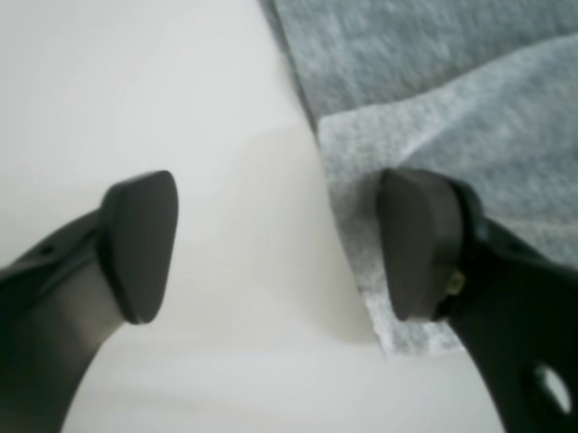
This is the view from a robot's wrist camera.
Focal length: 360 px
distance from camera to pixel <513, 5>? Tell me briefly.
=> Its depth is about 121 mm.
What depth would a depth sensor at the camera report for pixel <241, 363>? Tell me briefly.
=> 199 mm.
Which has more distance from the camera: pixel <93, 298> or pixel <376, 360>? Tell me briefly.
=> Pixel <376, 360> is further away.
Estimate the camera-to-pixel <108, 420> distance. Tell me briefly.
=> About 251 mm from the camera.
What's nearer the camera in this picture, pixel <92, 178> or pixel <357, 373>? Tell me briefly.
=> Pretty sure it's pixel <357, 373>.
